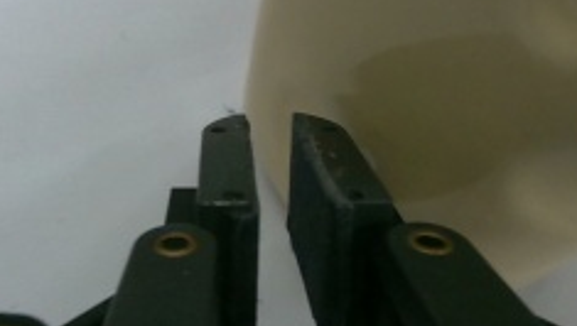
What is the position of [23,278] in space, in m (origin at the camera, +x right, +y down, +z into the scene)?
(-0.070, 0.031, 0.136)

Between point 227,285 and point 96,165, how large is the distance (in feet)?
0.311

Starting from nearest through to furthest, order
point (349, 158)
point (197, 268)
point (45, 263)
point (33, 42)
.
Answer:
point (197, 268), point (349, 158), point (45, 263), point (33, 42)

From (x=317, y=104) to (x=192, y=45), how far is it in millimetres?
99

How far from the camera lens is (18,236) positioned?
0.463 feet

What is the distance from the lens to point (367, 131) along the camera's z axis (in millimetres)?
92

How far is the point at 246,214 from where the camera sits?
0.078 m

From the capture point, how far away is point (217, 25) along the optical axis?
191mm

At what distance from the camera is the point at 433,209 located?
90 millimetres

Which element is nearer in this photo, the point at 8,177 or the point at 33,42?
the point at 8,177

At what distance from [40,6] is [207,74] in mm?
67

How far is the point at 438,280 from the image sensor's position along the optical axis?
67 millimetres

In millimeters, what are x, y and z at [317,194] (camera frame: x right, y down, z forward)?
(4, 5, 85)

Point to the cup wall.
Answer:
[465, 74]

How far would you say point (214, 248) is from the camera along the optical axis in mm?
71

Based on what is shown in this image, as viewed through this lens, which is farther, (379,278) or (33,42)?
(33,42)

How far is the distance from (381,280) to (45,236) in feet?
0.341

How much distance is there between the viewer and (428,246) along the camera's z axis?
75 millimetres
